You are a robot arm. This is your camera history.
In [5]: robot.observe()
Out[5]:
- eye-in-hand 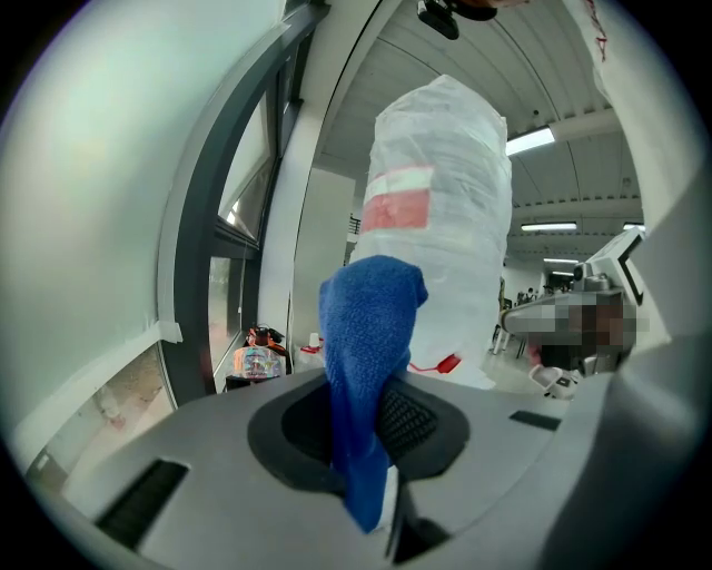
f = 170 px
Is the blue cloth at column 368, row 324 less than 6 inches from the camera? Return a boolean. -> true
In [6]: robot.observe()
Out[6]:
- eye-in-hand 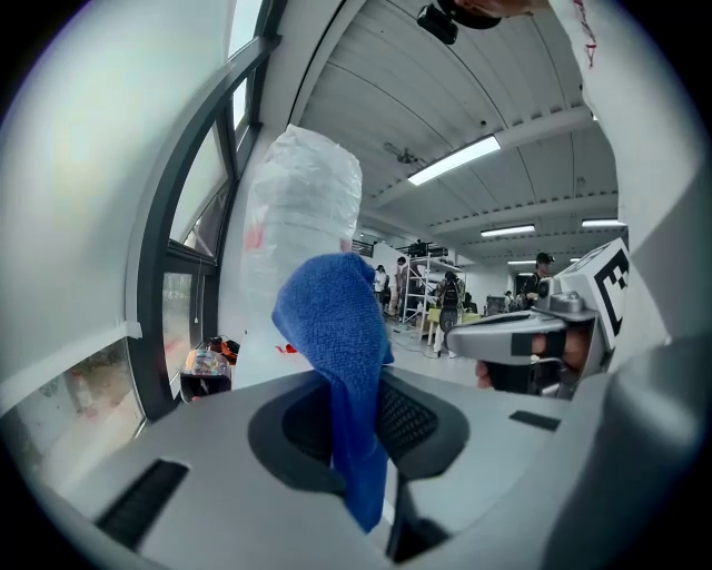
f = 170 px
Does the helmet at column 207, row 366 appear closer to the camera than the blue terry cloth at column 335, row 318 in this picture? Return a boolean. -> false
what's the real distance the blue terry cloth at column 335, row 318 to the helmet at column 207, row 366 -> roughly 32.9 inches
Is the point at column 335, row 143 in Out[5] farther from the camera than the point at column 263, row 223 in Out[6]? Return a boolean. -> true
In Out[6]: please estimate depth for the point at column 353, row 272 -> roughly 3.7 inches
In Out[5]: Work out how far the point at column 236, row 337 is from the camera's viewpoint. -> roughly 40.9 inches
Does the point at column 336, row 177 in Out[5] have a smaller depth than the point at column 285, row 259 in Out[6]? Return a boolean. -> false
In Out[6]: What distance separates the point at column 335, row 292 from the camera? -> roughly 3.6 inches
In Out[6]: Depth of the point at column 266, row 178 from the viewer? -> roughly 10.6 inches
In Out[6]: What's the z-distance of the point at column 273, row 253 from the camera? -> roughly 10.4 inches
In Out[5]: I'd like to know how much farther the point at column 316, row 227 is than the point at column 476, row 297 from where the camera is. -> roughly 43.8 inches
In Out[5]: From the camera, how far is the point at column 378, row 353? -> roughly 3.3 inches
